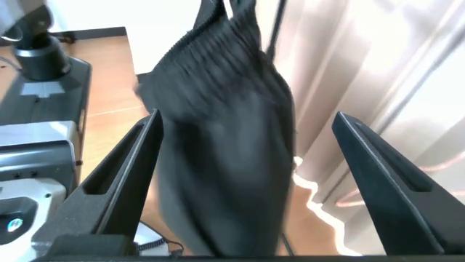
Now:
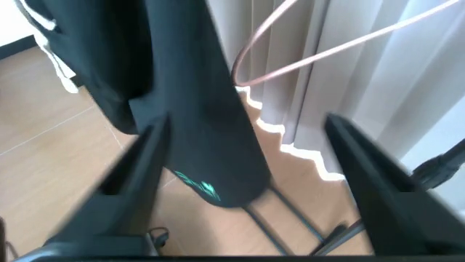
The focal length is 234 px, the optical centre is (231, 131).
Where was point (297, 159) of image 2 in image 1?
[320, 222]
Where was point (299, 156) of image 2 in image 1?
[323, 219]
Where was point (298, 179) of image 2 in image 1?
[315, 242]
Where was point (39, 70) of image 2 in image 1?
[117, 58]
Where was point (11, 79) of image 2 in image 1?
[92, 58]
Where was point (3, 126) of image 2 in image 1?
hidden
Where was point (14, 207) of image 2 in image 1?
hidden
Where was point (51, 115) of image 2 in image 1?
[114, 100]
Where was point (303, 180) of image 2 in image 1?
[319, 245]
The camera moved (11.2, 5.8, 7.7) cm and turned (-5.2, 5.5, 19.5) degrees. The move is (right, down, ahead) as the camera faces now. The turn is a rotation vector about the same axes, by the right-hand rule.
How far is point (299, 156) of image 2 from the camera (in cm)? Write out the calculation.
In image 1: (323, 219)
Lens distortion: small
Without the rotation = (323, 219) rotated by (5.2, -5.5, -19.5) degrees = (315, 164)
Shift in x = 315 - 299 = 16 px
Pixels from centre = 315 - 231 = 84 px
Depth = (focal length · move right - pixels from centre · move ahead) / shift = (234 · 11.2 - 84 · 7.7) / 16 = (2620.8 - 646.8) / 16 = 1974 / 16 = 123.4 cm
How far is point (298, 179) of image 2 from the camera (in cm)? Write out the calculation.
In image 1: (315, 242)
Lens distortion: small
Without the rotation = (315, 242) rotated by (5.2, -5.5, -19.5) degrees = (315, 186)
Shift in x = 315 - 298 = 17 px
Pixels from centre = 315 - 231 = 84 px
Depth = (focal length · move right - pixels from centre · move ahead) / shift = (234 · 11.2 - 84 · 7.7) / 17 = (2620.8 - 646.8) / 17 = 1974 / 17 = 116.1 cm
